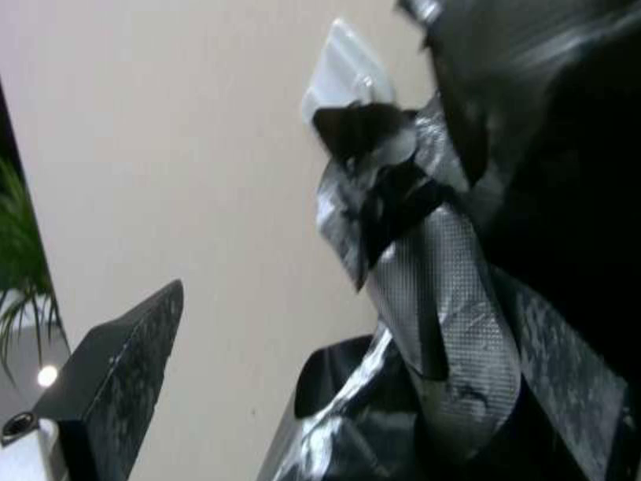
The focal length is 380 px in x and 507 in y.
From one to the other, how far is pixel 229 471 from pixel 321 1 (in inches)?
10.38

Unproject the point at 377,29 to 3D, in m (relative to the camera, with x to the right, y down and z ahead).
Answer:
(0.026, -0.073, 0.177)

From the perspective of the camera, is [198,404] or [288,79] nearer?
[288,79]

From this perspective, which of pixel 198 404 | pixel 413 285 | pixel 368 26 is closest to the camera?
pixel 413 285

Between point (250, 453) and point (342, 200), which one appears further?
point (250, 453)

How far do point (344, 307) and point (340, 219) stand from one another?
0.076 m

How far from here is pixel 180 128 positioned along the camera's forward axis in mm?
305

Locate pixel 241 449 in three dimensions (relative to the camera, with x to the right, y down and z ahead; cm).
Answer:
(-6.1, 12.0, 28.6)

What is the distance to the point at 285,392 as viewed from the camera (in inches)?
9.68

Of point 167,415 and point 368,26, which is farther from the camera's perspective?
point 167,415

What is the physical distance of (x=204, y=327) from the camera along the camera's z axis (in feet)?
1.019

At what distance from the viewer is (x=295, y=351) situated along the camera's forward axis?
0.236m

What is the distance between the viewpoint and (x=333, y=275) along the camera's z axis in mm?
211

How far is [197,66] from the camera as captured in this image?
279 mm

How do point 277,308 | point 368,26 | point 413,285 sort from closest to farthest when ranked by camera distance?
point 413,285
point 368,26
point 277,308

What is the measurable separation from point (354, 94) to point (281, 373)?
0.455 ft

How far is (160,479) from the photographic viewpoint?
0.399 m

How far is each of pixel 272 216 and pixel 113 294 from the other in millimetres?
318

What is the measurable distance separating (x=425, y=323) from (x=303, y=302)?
12.3cm

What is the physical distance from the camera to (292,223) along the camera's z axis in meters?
0.228

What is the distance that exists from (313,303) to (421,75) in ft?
0.359

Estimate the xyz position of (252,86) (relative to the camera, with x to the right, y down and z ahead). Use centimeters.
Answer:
(-4.4, -7.3, 24.0)

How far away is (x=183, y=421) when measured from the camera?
0.350 metres
